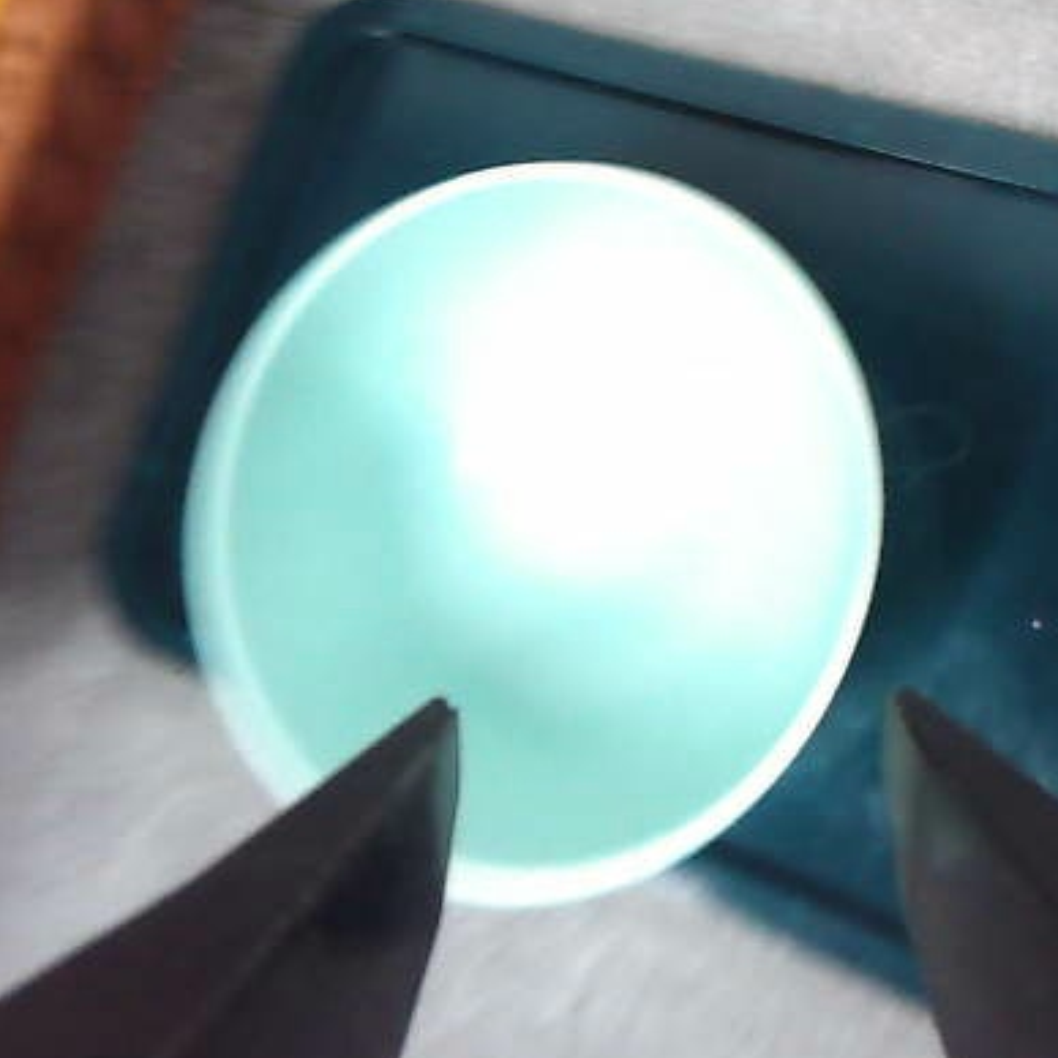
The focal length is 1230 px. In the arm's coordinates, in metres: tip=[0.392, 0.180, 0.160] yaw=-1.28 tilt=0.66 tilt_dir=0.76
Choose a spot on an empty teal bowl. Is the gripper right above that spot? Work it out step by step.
Empty teal bowl: at (538, 511)
Going straight down, the gripper lands at: (813, 725)
Gap right in the image: about -0.067 m
Gap up in the image: about 0.042 m
Image right, in the arm's axes = (cos(yaw), sin(yaw)) = (cos(-1.28), sin(-1.28)) = (0.287, -0.958)
Image up, in the arm's axes = (-sin(yaw), cos(yaw)) = (0.958, 0.287)
Move = gap right * image right + gap up * image up = -0.067 * (0.287, -0.958) + 0.042 * (0.958, 0.287) = (0.021, 0.076) m
Target = tip + move = (0.392, 0.180) + (0.021, 0.076) = (0.413, 0.256) m
Length of the move = sqrt(0.021^2 + 0.076^2) = 0.079 m
Lined up (within 0.02 m)? 0.079 >= 0.02, so no
